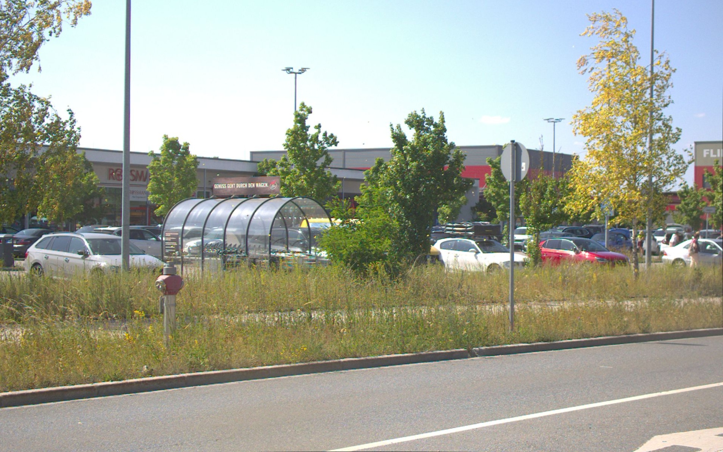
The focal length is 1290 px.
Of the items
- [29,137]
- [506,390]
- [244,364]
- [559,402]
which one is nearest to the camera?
[559,402]

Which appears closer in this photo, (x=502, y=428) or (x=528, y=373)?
(x=502, y=428)

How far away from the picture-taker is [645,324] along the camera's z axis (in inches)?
747

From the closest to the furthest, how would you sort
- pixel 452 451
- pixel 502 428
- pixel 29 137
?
pixel 452 451 → pixel 502 428 → pixel 29 137

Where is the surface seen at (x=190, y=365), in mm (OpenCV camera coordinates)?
(-1673, 1426, 12829)

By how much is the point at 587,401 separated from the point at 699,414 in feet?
3.52

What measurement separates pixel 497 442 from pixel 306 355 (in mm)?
5072

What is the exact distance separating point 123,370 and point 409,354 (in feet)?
12.9

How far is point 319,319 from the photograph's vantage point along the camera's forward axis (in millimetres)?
16822

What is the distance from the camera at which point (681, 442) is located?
9057mm

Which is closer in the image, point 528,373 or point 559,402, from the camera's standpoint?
point 559,402

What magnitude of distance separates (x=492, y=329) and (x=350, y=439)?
776 centimetres

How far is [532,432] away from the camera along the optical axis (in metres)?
9.40

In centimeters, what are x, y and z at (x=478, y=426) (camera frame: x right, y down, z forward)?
(90, 153, 972)

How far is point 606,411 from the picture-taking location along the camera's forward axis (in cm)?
1052

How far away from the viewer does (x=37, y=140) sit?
19852 millimetres

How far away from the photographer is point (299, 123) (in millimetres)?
52390

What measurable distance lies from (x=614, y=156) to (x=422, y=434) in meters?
24.4

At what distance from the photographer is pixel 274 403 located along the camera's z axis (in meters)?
11.0

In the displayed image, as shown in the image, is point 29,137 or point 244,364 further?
point 29,137

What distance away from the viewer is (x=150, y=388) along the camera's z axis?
1199 cm

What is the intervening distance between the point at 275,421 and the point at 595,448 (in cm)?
257

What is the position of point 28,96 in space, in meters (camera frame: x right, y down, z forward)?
(-4.90, -1.83, 19.11)
